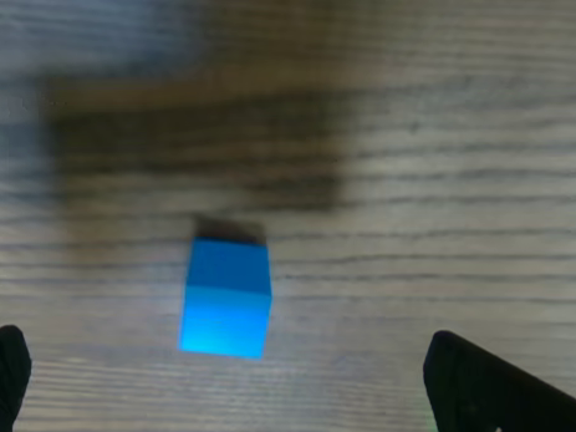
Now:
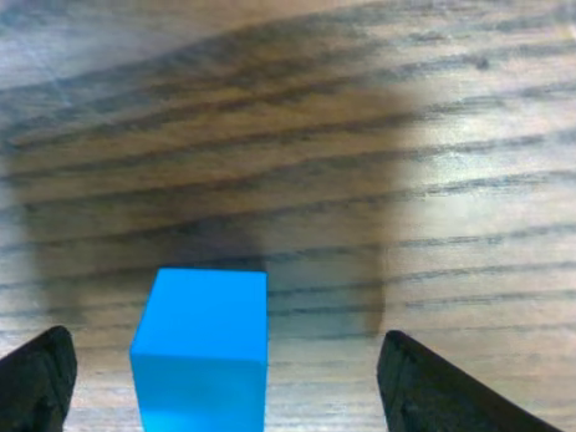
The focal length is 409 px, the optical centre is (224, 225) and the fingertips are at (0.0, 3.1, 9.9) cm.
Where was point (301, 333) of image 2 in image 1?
[288, 292]
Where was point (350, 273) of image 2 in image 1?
[323, 251]
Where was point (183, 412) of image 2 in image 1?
[215, 330]
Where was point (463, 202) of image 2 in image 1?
[397, 211]
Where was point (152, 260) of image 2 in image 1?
[188, 233]
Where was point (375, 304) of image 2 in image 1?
[338, 274]
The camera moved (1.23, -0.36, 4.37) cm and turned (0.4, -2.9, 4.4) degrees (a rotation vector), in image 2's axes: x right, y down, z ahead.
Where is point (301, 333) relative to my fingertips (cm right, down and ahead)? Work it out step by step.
In image 1: (288, 292)
Lens distortion: small
With the camera's turn undone = (288, 292) rotated by (-0.4, 2.9, -4.4) degrees = (315, 290)
Shift in y = 290 - 333 = -43 px
Pixels from centre = 290 - 225 = 65 px
Depth = (focal length × move down - pixels from centre × move ahead) / shift = (409 × (-0.36) - 65 × 4.37) / (-43) = (-147.24 - 284.05) / (-43) = -431.29 / (-43) = 10.0 cm
Right of the camera = (x - centre x) × depth / focal length = (301 - 224) × 10.0 / 409 = 1.9 cm
Down from the camera = (y - centre y) × depth / focal length = (333 - 225) × 10.0 / 409 = 2.6 cm
Offset = (right, down, depth) - fingertips = (1.9, 2.6, 10.0) - (0.0, 3.1, 9.9) = (1.9, -0.5, 0.1) cm
Between the fingers? yes
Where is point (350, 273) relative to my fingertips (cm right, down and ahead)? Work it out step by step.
In image 1: (323, 251)
Lens distortion: small
With the camera's turn undone = (323, 251) rotated by (-0.4, 2.9, -4.4) degrees = (347, 246)
Shift in y = 246 - 273 = -27 px
Pixels from centre = 246 - 225 = 21 px
Depth = (focal length × move down - pixels from centre × move ahead) / shift = (409 × (-0.36) - 21 × 4.37) / (-27) = (-147.24 - 91.77) / (-27) = -239.01 / (-27) = 8.9 cm
Right of the camera = (x - centre x) × depth / focal length = (350 - 224) × 8.9 / 409 = 2.7 cm
Down from the camera = (y - centre y) × depth / focal length = (273 - 225) × 8.9 / 409 = 1.0 cm
Offset = (right, down, depth) - fingertips = (2.7, 1.0, 8.9) - (0.0, 3.1, 9.9) = (2.7, -2.1, -1.0) cm
Between the fingers? no
